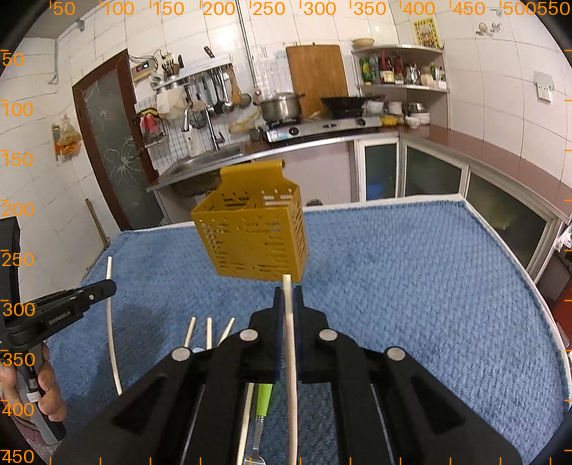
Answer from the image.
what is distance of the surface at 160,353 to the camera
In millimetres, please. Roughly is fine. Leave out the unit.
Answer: 252
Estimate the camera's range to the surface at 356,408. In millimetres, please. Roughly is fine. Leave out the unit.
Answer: 43
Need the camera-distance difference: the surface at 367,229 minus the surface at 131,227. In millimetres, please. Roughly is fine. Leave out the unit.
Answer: -1344
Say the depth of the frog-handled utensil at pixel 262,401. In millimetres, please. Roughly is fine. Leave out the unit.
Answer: 189
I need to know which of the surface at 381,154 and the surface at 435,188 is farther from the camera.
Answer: surface at 381,154
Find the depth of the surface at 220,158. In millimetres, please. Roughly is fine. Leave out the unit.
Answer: 1180
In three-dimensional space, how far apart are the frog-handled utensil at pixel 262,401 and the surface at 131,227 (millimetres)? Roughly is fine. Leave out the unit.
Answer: 2172
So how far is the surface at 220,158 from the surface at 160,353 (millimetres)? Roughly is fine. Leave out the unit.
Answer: 1133
